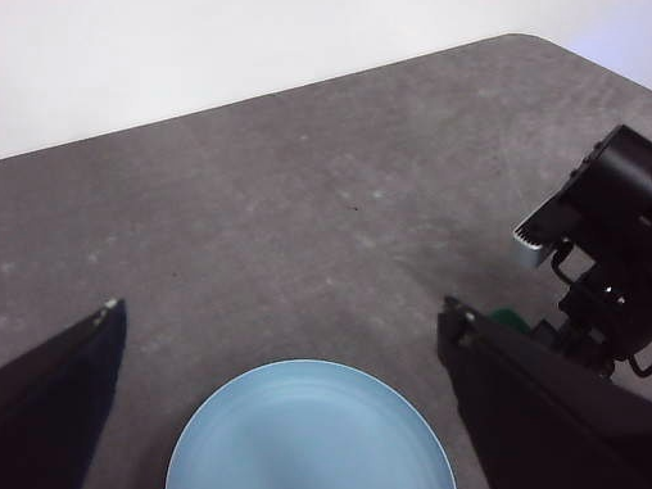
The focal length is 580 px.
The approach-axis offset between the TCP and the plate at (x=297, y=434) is 25.1 cm.
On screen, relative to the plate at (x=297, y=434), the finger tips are higher.
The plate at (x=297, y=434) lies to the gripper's right.
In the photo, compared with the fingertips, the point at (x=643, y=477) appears lower.
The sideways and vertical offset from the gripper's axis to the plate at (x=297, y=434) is 1.1 cm to the right and 26.1 cm down.
